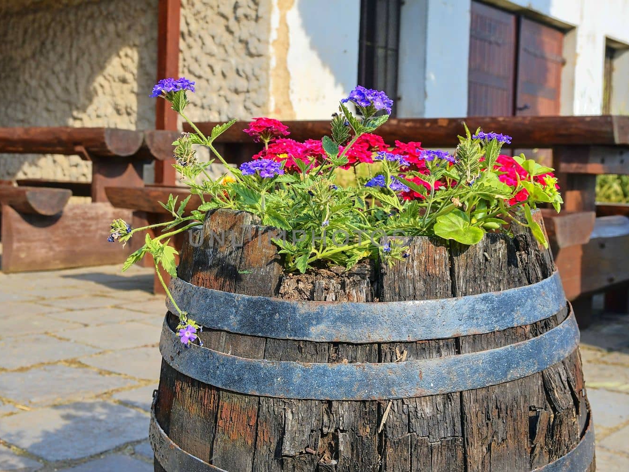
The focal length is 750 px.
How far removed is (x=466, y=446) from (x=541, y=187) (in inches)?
17.6

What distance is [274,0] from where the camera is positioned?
631 cm

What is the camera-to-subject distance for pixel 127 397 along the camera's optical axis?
259cm

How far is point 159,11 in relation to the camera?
274 inches

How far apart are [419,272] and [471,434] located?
0.87 ft

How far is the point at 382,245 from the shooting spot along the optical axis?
1141mm

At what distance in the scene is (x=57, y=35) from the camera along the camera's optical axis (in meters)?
8.63

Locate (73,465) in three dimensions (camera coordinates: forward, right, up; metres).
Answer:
(2.03, -0.66, -0.63)

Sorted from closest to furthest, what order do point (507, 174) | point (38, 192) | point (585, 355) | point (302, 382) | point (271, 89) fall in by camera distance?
point (302, 382) < point (507, 174) < point (585, 355) < point (38, 192) < point (271, 89)

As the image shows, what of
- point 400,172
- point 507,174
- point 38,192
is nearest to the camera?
point 507,174

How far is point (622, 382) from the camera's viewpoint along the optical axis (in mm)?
3069

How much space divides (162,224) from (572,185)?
2.69 m

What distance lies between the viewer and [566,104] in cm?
985

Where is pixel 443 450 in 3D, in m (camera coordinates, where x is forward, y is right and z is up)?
(1.16, 0.20, -0.33)

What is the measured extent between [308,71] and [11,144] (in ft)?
8.35

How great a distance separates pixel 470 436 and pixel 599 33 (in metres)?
10.2

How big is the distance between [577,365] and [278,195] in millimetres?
630

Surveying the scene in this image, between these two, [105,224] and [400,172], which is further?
[105,224]

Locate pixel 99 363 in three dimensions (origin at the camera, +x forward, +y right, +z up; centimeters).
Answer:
(301, -87, -52)

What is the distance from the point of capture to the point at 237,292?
1.20 metres

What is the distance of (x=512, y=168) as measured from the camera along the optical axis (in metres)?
1.36

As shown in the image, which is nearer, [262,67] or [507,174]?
[507,174]

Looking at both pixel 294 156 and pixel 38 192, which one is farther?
pixel 38 192
